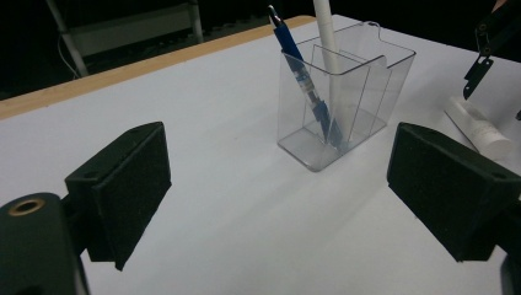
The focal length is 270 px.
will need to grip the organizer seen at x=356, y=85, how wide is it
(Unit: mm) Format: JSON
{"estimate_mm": 149}
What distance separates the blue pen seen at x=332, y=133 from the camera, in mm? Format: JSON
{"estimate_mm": 230}
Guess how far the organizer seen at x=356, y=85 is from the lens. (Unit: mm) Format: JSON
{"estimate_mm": 213}
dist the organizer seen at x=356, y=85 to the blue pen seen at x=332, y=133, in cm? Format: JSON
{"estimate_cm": 4.4}
